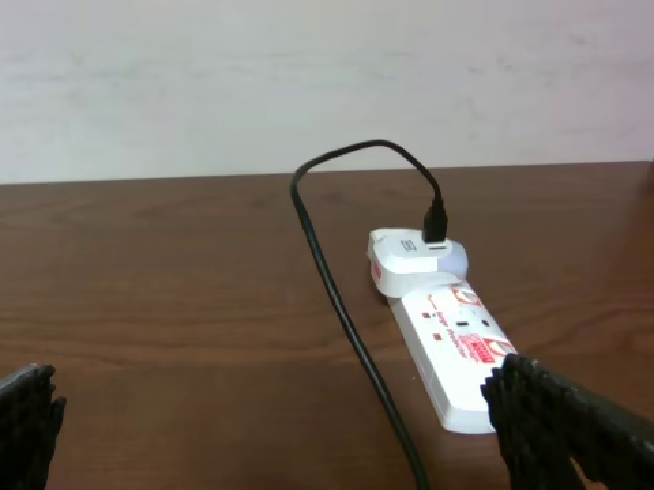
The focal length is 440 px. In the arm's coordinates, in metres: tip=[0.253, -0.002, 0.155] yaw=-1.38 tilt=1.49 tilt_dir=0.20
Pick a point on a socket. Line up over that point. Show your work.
Socket: at (450, 346)
Spot straight below the gripper: below the picture
Error right in the picture ≈ 0.121 m
Error up in the picture ≈ 0.161 m
Picture right, in the arm's axes = (cos(yaw), sin(yaw)) = (cos(-1.38), sin(-1.38)) = (0.190, -0.982)
Picture up, in the arm's axes = (-sin(yaw), cos(yaw)) = (0.982, 0.190)
Move = error right * picture right + error up * picture up = 0.121 * (0.190, -0.982) + 0.161 * (0.982, 0.190) = (0.181, -0.088) m
Goal = tip + move = (0.253, -0.002) + (0.181, -0.088) = (0.434, -0.090) m
Length of the move = sqrt(0.181^2 + (-0.088)^2) = 0.201 m
Lined up before moving (within 0.02 m)? 0.201 >= 0.02, so no
